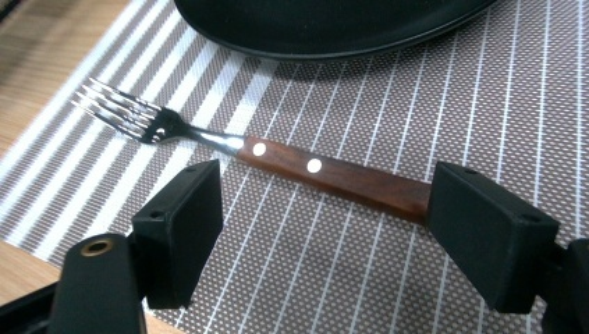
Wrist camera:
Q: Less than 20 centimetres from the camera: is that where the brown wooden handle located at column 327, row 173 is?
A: yes
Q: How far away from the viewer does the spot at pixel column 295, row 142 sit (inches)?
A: That's 5.7 inches.
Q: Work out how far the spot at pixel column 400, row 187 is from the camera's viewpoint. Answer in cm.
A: About 11.4 centimetres from the camera.
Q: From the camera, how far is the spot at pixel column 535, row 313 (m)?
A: Roughly 0.082 metres.
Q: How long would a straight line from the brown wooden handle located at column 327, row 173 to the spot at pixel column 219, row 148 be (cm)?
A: That's roughly 5.9 centimetres.
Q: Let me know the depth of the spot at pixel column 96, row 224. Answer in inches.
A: 5.9 inches, roughly.
